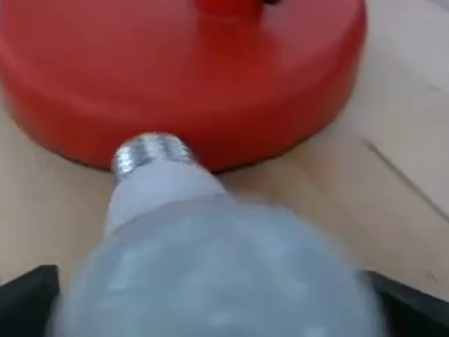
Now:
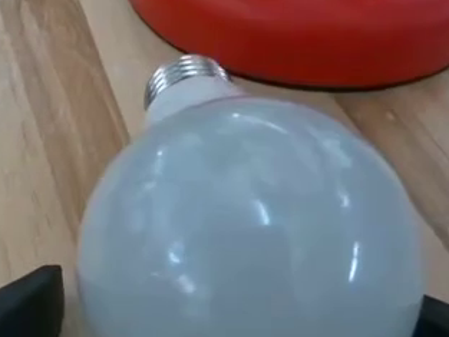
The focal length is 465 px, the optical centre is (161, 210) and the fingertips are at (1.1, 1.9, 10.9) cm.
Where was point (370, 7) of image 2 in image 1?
[242, 88]
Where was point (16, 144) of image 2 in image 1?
out of view
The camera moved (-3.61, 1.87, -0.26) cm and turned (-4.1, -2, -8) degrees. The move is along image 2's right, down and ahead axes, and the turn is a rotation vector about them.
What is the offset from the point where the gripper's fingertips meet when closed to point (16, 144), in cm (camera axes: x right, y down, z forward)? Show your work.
Same point in image 1: out of view, so can't triangulate
Depth ≈ 14.2 cm
Right of the camera = (x - centre x) * depth / focal length = (16 - 161) * 14.2 / 465 = -4.4 cm
Down from the camera = (y - centre y) * depth / focal length = (144 - 210) * 14.2 / 465 = -2.0 cm
From the fingertips = (right, down, depth) - fingertips = (-4.4, -2.0, 14.2) - (1.1, 1.9, 10.9) = (-5.5, -3.9, 3.3) cm
Is that point where the fingertips would close? no
